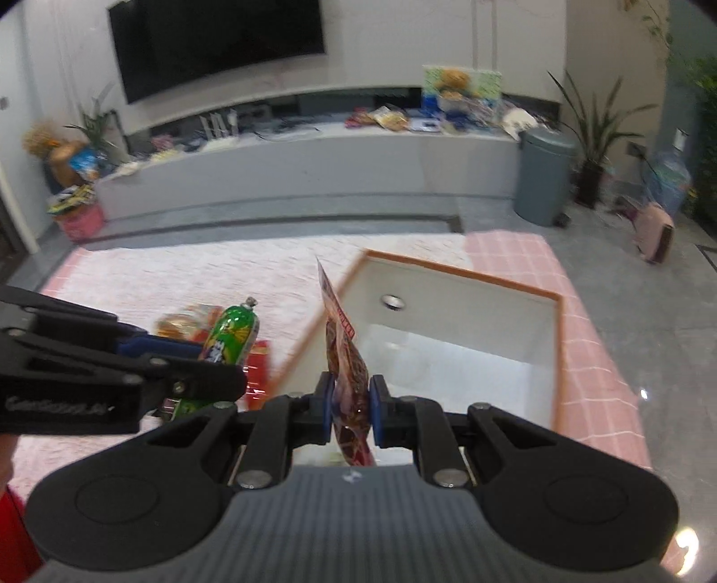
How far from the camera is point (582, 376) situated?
1.055 feet

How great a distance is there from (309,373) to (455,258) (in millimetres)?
304

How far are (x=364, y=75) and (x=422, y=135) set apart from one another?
0.445 meters

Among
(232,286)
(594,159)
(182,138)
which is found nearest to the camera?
(232,286)

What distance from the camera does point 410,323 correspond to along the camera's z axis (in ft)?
1.275

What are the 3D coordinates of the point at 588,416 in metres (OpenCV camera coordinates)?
(0.253, 0.122, 0.285)

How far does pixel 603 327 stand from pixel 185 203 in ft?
6.619

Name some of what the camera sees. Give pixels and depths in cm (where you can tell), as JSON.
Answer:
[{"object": "packet", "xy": [343, 358], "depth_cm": 13.9}, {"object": "sausage stick", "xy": [231, 334]}]

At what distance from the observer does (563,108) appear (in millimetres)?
1266

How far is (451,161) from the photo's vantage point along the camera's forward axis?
4.483 feet

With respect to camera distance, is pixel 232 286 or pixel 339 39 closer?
pixel 232 286

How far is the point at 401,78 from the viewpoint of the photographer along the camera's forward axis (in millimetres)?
1337

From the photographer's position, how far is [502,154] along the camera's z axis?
1.294 metres

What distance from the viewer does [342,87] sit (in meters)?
1.398

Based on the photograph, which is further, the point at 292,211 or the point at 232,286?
the point at 292,211

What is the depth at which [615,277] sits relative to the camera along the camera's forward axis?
1014 mm

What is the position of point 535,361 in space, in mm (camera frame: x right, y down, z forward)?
(184, 59, 303)

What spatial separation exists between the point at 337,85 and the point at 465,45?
2.176ft
